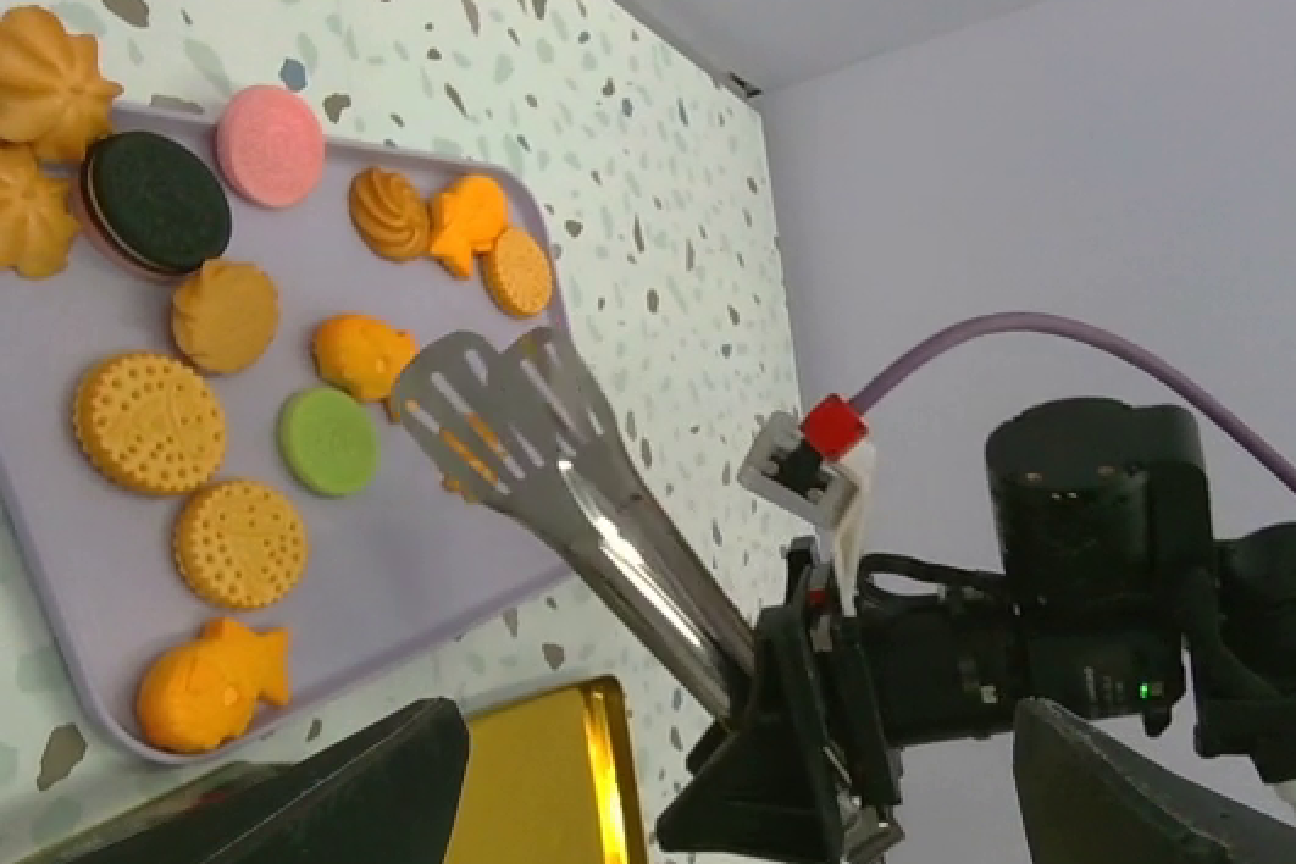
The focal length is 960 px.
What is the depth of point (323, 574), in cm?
38.3
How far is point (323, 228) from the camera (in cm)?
40.3
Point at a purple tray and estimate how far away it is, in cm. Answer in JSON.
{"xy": [411, 562], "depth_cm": 42.7}
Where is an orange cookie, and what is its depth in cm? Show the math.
Pixel: (145, 413)
Endpoints: (150, 352), (150, 491)
Span in the image = 491 - 352 = 139 px
True span ≈ 4.7 cm
Depth = focal length · true span / span in the image = 960 · 4.7 / 139 = 32.5 cm
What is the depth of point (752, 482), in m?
0.34
